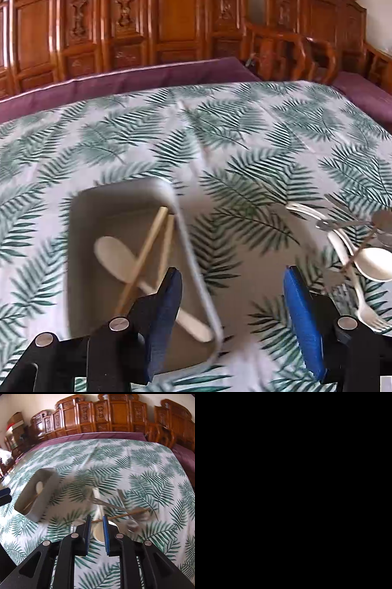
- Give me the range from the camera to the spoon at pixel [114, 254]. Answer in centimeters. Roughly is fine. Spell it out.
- twenty-seven centimetres
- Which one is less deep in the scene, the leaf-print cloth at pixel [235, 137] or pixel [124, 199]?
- pixel [124, 199]
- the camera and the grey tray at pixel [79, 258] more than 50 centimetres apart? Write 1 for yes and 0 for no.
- 0
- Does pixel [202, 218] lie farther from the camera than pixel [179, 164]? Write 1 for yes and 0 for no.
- 0
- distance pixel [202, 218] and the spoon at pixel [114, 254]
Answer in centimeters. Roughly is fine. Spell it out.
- twelve centimetres
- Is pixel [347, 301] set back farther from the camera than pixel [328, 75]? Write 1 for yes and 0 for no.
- 0
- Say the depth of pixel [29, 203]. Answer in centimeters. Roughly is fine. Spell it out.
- thirty-five centimetres
